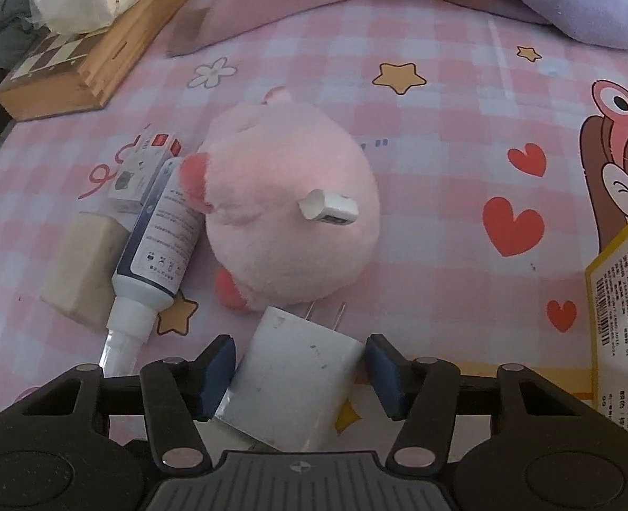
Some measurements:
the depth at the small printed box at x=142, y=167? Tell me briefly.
Around 22.2 cm.
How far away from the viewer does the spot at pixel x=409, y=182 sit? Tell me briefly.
About 20.4 cm.
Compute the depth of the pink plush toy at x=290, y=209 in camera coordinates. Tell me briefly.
Around 12.6 cm.
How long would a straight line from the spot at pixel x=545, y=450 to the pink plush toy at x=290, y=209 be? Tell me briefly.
Around 9.9 cm, point to point.
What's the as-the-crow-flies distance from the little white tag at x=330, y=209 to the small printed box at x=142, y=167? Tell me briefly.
About 16.2 cm apart.
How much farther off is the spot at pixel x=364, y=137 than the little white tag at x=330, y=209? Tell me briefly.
by 11.3 cm
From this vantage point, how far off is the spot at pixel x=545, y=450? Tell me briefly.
Depth: 5.3 cm.
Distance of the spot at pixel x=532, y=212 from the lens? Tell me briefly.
18.5 cm.
